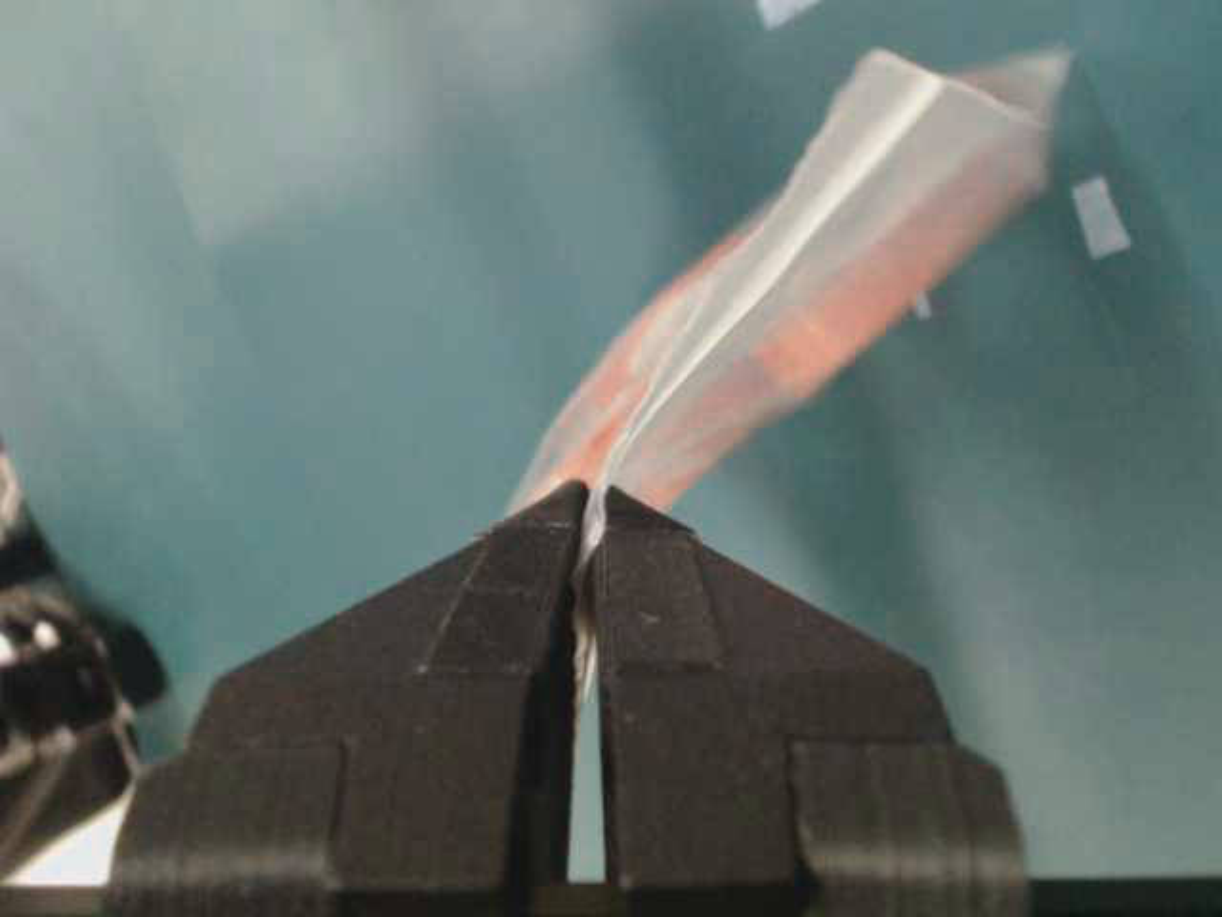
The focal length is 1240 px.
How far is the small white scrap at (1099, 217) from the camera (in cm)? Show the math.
Physical size ~ 1.9 cm
Endpoints: (1087, 181), (1112, 253)
Size in the image = sqrt((1112 - 1087)**2 + (253 - 181)**2) = 76 px
Distance = focal length * physical size / size in the image = 1240 * 1.9 / 76 = 31.0 cm
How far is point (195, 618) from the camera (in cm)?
42.6
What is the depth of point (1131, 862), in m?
0.336
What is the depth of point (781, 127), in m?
0.323
